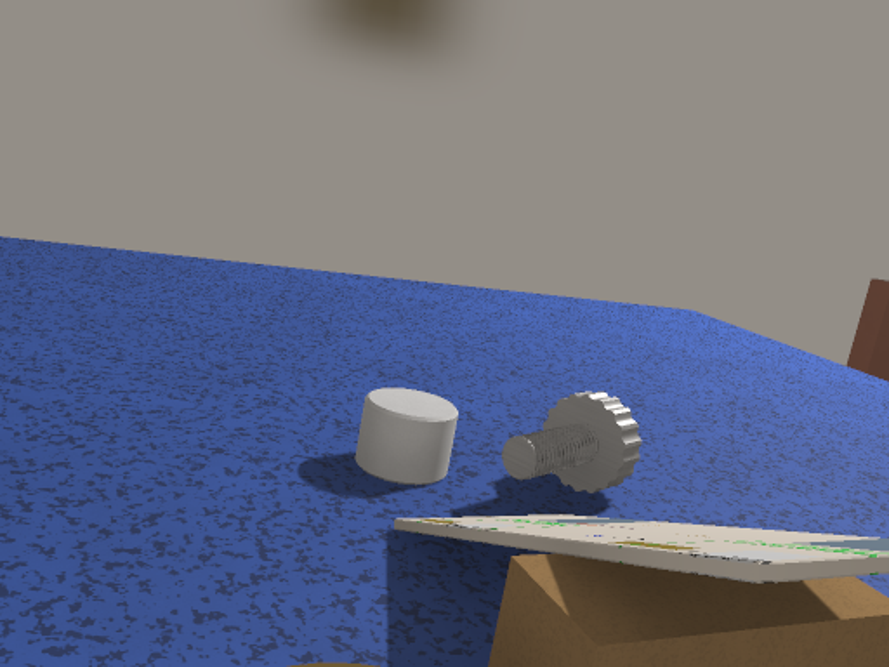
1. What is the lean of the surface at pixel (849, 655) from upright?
around 0 deg
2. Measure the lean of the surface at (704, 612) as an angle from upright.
around 90 deg
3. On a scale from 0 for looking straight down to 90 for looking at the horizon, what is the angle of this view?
around 78 deg
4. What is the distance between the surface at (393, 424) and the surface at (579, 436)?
around 9 centimeters
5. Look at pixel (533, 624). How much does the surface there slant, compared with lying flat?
around 90 deg
